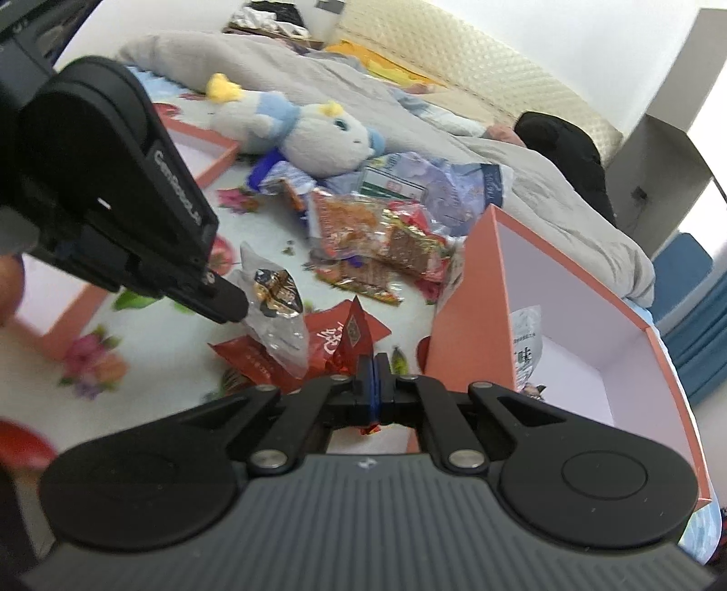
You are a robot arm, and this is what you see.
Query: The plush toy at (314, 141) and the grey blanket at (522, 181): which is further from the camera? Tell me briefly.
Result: Probably the grey blanket.
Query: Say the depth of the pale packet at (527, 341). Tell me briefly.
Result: Looks like 0.328 m.
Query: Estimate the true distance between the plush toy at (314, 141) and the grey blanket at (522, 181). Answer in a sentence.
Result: My estimate is 0.576 m.
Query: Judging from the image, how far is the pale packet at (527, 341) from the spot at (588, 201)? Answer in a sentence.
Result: They're about 0.959 m apart.
